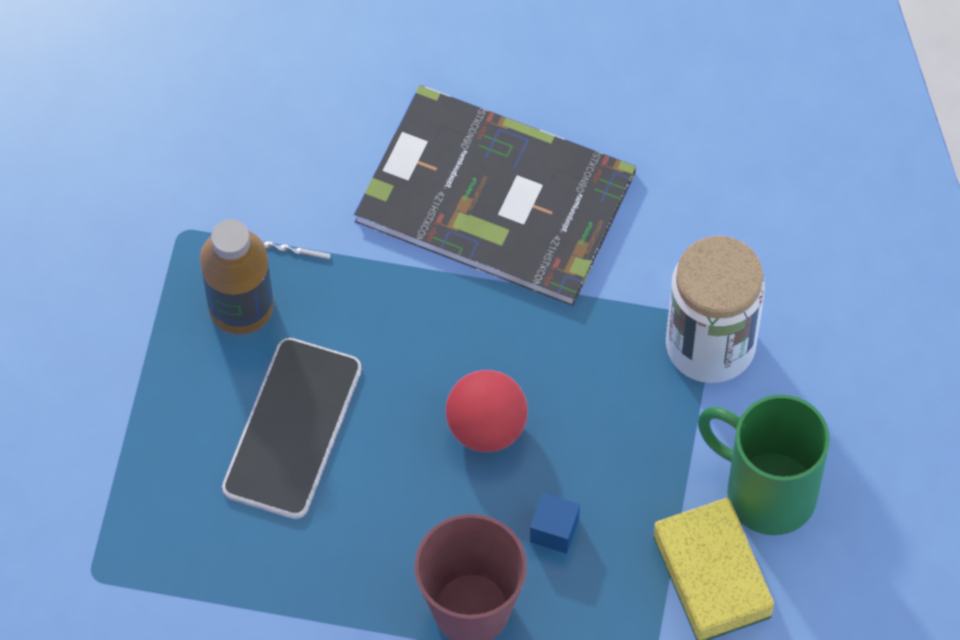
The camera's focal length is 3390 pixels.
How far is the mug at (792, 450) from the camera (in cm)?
276.8
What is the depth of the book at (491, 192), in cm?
291.4
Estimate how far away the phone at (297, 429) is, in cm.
284.4
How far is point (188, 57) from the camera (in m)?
2.949
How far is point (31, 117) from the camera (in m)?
2.923
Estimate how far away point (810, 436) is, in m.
2.715
